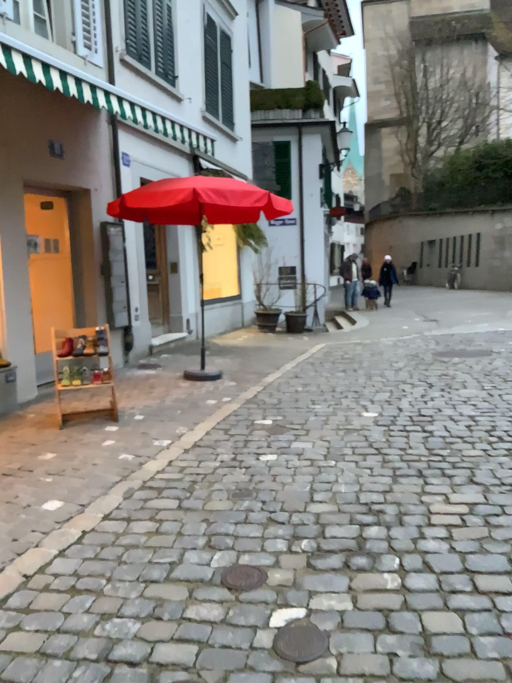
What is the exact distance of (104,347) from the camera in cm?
485

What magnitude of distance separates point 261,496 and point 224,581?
2.77 ft

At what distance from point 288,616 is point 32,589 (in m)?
1.09

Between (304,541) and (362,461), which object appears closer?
(304,541)

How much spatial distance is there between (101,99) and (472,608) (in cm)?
400

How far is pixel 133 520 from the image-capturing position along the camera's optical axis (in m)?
2.97

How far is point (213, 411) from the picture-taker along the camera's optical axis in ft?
15.9

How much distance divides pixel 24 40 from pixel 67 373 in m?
2.41

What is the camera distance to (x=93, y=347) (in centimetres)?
482

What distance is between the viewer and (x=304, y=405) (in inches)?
194

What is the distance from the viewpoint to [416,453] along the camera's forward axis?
3.71 m

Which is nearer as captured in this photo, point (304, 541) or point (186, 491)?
point (304, 541)

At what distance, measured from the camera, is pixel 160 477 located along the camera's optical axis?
3.52 meters

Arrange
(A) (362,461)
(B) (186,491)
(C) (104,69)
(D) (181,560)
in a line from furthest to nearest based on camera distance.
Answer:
(C) (104,69) > (A) (362,461) > (B) (186,491) > (D) (181,560)

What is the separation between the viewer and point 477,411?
180 inches

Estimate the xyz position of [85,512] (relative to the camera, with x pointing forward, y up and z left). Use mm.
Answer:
(3061, -955, 908)

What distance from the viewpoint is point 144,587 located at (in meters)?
2.36

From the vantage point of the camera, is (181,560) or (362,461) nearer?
(181,560)

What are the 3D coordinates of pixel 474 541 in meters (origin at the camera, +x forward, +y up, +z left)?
(2.54, -0.92, -0.98)

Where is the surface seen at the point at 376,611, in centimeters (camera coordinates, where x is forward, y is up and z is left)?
(210, -102, -45)

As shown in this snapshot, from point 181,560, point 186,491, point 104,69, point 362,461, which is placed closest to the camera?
point 181,560

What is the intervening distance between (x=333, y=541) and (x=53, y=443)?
237cm

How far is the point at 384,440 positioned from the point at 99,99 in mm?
3236
